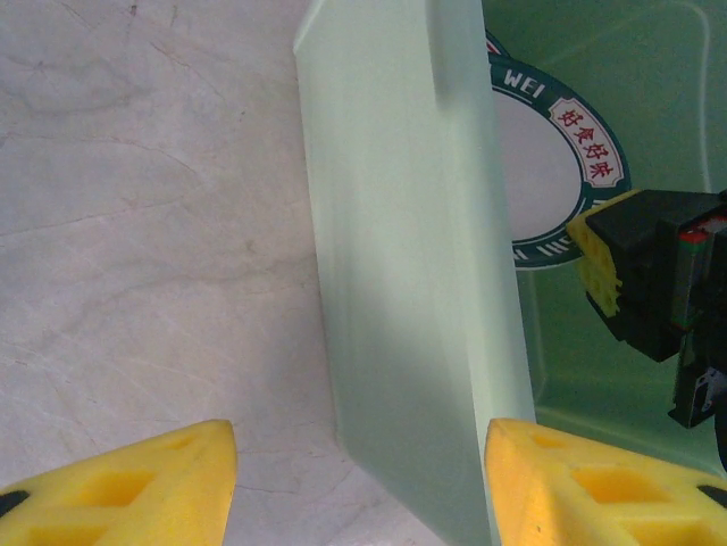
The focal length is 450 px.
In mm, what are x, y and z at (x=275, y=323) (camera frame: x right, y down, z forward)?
(-52, 32, 287)

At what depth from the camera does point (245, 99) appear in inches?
11.48

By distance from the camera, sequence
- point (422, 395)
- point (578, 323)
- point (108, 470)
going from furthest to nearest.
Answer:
1. point (578, 323)
2. point (422, 395)
3. point (108, 470)

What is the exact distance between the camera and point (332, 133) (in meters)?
0.251

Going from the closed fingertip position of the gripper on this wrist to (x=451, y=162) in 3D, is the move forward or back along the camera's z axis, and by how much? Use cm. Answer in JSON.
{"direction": "forward", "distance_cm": 3.5}

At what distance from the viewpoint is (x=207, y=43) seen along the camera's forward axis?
28.3 centimetres

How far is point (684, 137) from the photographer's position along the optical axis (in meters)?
0.286

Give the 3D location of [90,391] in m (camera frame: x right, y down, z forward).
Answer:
(-0.144, 0.063, 0.238)

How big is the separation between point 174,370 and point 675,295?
0.821 feet

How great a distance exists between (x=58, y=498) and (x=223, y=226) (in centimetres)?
22.8

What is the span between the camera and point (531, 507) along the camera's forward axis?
0.071m

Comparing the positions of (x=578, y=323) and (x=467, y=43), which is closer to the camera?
(x=467, y=43)

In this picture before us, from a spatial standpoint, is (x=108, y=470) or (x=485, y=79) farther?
(x=485, y=79)

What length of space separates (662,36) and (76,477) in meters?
0.380

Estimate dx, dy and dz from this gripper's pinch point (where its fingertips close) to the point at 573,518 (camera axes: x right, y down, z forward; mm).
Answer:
(28, -3, -35)

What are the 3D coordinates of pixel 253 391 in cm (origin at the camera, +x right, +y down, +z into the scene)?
(-6.4, 7.3, 27.7)

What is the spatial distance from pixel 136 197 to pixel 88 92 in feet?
0.209

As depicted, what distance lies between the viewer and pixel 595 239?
21.1 centimetres

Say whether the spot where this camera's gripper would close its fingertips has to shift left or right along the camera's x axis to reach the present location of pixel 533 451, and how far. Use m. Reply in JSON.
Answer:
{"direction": "right", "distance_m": 0.028}

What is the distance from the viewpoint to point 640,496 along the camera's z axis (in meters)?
0.066

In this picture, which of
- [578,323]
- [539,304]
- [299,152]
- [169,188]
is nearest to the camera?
[169,188]

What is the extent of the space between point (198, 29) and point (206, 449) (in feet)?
0.940

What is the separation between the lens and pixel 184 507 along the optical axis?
68 mm

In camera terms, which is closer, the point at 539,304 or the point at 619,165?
the point at 619,165

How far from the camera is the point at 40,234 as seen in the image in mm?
234

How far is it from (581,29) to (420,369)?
0.996 feet

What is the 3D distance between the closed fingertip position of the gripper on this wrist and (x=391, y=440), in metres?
0.131
